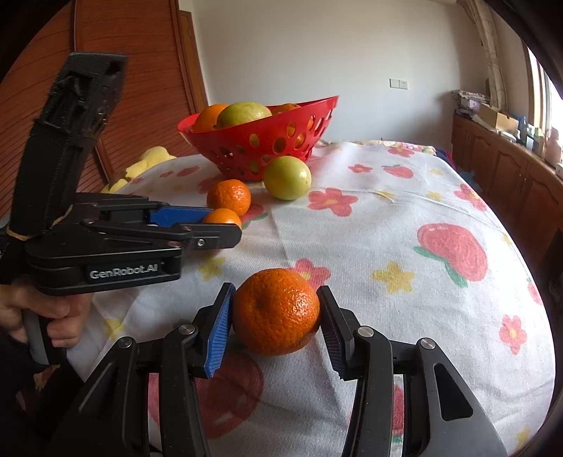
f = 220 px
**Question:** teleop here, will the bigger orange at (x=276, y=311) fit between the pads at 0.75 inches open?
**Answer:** No

